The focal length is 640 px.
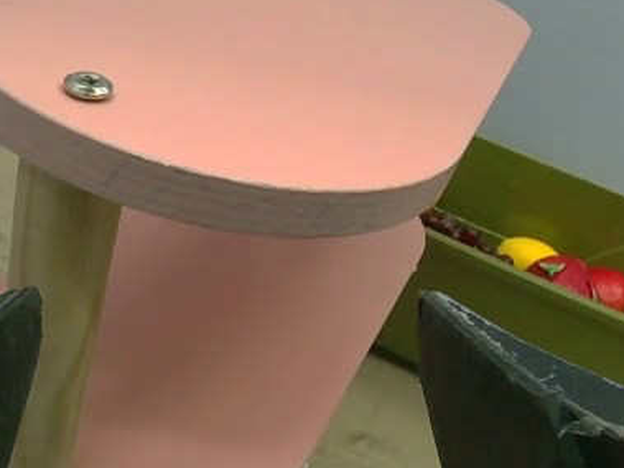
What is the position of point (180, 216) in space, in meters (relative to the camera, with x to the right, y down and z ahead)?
(-0.032, -0.004, 0.155)

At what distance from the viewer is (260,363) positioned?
33.5 cm

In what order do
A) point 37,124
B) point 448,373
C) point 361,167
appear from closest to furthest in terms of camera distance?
1. point 448,373
2. point 37,124
3. point 361,167

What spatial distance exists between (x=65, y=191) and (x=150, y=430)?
0.507 feet

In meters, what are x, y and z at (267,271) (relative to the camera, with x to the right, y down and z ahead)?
(-0.028, 0.023, 0.397)

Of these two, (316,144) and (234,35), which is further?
(234,35)

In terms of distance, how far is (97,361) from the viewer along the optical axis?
11.80 inches

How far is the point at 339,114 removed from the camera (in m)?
0.198

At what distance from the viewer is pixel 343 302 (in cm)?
39.7

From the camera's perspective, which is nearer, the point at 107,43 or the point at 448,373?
the point at 448,373

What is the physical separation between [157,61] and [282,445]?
0.616 feet

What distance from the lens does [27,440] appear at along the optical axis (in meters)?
0.215

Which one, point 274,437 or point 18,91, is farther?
point 274,437

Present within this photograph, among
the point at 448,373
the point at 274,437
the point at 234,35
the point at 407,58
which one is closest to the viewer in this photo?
the point at 448,373

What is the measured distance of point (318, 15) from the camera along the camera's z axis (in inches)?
11.00

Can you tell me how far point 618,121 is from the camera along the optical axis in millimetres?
830

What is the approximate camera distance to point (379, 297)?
16.25 inches

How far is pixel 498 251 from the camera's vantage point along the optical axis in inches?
31.17

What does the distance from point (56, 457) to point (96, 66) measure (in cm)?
14.2

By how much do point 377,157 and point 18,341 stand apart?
4.11 inches

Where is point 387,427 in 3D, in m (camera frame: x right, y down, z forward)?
(0.067, 0.173, 0.592)

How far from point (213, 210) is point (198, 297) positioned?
21.2 centimetres

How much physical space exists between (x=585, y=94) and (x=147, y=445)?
71.4 cm
